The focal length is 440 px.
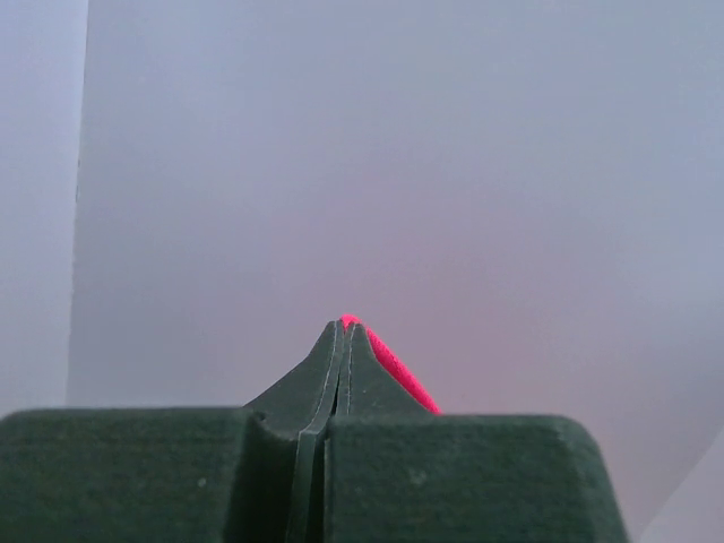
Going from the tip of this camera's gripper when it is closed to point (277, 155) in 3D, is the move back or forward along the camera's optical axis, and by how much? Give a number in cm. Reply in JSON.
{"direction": "forward", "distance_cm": 46.6}

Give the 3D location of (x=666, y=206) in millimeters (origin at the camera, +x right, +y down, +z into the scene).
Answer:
(472, -110, 685)

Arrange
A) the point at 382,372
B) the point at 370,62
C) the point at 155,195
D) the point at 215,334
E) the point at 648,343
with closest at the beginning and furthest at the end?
the point at 382,372
the point at 370,62
the point at 155,195
the point at 215,334
the point at 648,343

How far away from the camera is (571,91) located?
60.8 cm

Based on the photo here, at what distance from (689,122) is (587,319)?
332 mm

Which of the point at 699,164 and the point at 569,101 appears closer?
the point at 569,101

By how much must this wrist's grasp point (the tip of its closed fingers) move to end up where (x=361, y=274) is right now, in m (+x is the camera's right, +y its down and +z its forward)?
(0.001, -0.023, 0.542)

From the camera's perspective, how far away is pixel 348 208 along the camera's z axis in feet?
2.14

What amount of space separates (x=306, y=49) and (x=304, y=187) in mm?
179

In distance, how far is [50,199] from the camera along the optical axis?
541mm

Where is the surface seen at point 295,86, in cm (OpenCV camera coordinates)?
(-9.2, -25.2, 58.4)

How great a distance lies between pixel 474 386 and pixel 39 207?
699 mm

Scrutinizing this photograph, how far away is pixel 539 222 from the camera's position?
0.68 meters

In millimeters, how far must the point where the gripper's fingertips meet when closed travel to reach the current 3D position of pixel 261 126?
520

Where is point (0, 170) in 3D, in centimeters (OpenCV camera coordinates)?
(-36.9, -10.8, 44.4)

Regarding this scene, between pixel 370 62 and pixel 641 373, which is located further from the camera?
pixel 641 373

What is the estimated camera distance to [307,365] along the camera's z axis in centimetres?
10.3

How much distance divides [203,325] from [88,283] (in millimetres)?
176

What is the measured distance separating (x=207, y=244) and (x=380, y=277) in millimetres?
265

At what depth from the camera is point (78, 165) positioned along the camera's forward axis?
59.6 cm

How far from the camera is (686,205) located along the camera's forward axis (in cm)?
68.7

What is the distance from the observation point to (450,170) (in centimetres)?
64.1

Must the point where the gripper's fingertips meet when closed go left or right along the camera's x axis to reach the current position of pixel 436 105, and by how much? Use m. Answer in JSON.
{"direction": "right", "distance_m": 0.104}

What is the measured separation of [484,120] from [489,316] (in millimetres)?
311

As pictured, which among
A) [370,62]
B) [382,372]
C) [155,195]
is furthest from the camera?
[155,195]

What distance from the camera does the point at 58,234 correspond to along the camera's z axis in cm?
58.1
